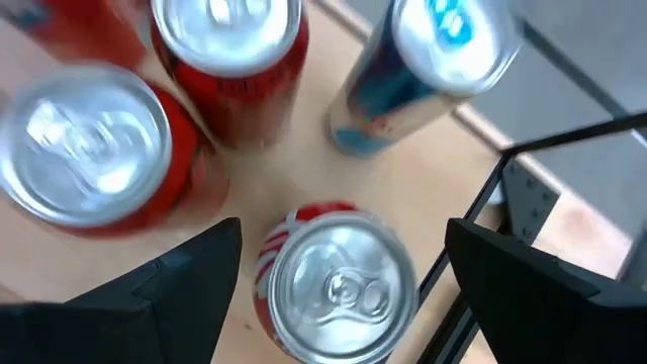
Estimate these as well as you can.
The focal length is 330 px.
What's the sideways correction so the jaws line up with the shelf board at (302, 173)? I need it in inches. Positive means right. -1.0
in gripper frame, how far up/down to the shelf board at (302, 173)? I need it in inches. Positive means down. 1.0
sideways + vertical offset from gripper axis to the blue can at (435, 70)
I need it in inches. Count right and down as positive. (1.2, -2.0)
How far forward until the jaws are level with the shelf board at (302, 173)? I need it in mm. 133
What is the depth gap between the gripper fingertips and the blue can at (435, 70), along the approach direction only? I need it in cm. 3.2
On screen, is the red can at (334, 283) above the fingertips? No.
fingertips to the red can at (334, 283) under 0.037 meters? Yes.
